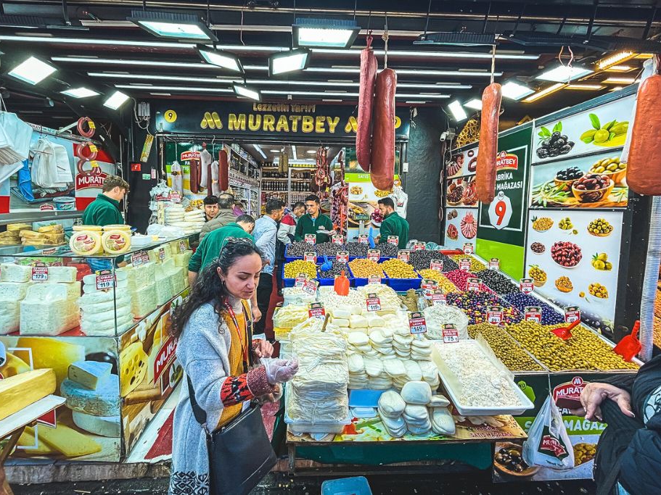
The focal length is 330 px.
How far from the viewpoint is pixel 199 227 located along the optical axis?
5380 millimetres

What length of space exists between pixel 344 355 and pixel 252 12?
135 inches

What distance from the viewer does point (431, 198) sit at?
8.19 m

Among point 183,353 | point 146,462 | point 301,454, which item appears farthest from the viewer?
point 146,462

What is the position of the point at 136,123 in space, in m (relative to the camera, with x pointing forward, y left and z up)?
(7.39, 4.41, 2.81)

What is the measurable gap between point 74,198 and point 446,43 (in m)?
7.48

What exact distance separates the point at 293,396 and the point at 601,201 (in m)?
3.77

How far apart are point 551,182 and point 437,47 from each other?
7.72ft

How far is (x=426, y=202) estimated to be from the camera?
819 cm

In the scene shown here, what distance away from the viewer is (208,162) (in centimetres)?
761

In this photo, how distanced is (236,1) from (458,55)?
324cm

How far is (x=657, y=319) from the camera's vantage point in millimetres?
3809

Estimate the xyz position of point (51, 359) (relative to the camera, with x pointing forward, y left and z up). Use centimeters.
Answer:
(252, 218, -87)

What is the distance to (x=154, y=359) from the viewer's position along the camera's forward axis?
125 inches

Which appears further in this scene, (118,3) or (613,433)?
(118,3)

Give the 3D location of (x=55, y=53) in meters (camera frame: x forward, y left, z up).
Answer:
(4.93, 4.21, 2.97)

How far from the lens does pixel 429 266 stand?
505 centimetres

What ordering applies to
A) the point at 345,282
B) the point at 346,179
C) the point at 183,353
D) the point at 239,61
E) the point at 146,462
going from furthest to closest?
the point at 346,179
the point at 239,61
the point at 345,282
the point at 146,462
the point at 183,353

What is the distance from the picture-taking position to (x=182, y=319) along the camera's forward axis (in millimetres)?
1650

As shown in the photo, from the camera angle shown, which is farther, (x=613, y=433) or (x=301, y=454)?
(x=301, y=454)

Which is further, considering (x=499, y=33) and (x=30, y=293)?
(x=499, y=33)

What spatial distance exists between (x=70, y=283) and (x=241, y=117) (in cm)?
575

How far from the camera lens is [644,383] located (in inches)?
62.8
